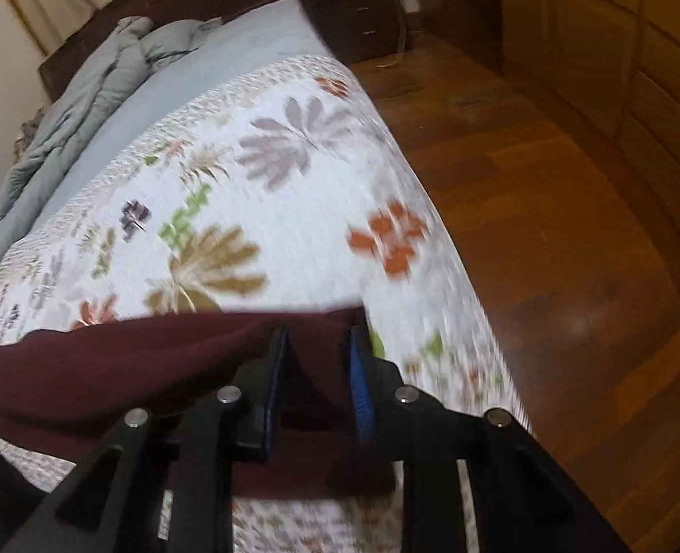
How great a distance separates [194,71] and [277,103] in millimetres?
713

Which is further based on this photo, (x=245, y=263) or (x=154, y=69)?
(x=154, y=69)

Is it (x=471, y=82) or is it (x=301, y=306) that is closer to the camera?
(x=301, y=306)

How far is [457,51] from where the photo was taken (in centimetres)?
128.4

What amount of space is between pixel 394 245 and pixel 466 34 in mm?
1898

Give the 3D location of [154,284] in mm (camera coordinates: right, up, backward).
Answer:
(-216, -12, -312)

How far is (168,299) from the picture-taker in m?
0.294

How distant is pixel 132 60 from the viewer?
0.914 metres

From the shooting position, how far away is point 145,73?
99.6cm

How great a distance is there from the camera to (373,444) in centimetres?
7.6

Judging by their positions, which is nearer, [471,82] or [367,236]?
[367,236]

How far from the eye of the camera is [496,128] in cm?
93.8

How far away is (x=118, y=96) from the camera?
3.081 feet

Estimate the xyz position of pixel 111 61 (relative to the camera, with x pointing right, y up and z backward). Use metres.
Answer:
(-1.060, 1.002, -0.856)

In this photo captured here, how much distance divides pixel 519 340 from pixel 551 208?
0.426 meters

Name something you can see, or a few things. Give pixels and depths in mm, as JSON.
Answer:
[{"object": "dark nightstand", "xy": [357, 14], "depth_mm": 1204}, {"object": "pale blue sheet", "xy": [216, 69], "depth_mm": 724}]

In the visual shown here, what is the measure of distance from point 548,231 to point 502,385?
2.387 feet

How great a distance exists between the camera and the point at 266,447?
63 millimetres
